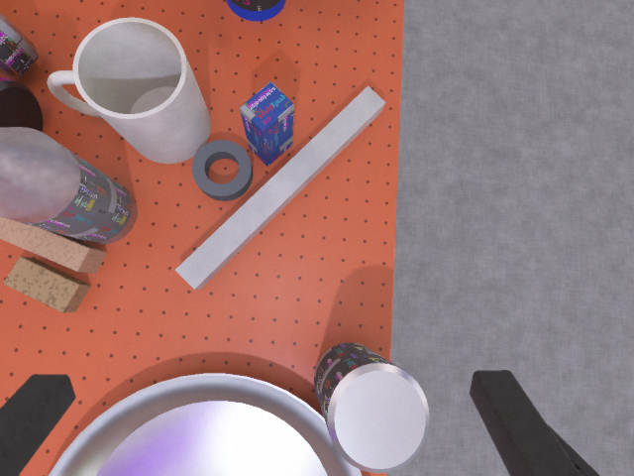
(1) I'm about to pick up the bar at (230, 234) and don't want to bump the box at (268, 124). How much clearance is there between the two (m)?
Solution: approx. 0.015 m
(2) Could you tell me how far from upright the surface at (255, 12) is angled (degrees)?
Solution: approx. 1°
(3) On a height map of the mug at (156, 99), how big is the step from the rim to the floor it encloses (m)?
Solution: approx. 0.091 m
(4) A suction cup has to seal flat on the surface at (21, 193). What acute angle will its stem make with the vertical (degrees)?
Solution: approx. 64°
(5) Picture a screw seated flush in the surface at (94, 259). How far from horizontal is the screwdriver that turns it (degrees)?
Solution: approx. 0°
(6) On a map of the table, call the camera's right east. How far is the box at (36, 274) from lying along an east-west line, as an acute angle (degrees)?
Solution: approx. 26°
